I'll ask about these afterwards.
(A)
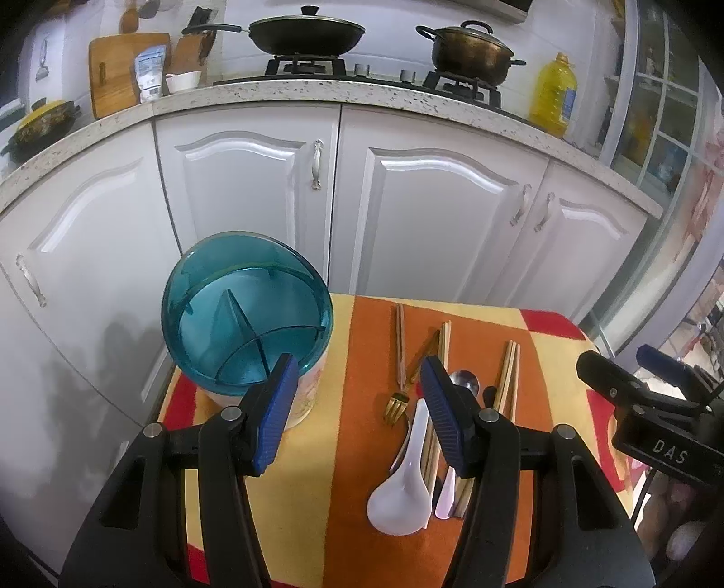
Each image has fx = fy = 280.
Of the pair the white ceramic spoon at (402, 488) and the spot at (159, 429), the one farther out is the white ceramic spoon at (402, 488).
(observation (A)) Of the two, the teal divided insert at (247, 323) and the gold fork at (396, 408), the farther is the gold fork.
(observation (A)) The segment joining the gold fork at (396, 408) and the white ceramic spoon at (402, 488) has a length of 8.4 cm.
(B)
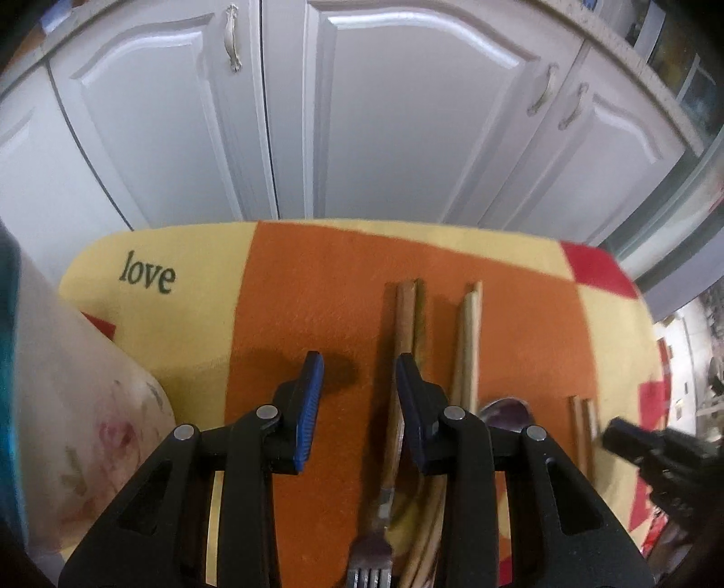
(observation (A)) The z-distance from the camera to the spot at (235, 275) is 21.8 cm.
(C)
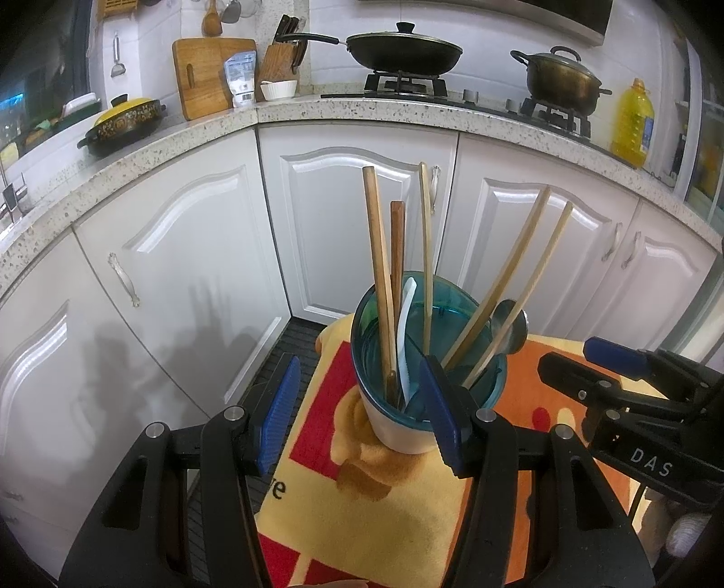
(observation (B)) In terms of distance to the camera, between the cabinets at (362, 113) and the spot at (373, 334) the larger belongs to the cabinets at (362, 113).
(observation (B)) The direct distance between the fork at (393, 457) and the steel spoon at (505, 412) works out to 6.3 cm.
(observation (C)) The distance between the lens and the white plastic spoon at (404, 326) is 22.7 cm.
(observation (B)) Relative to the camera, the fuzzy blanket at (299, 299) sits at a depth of 15.7 cm.
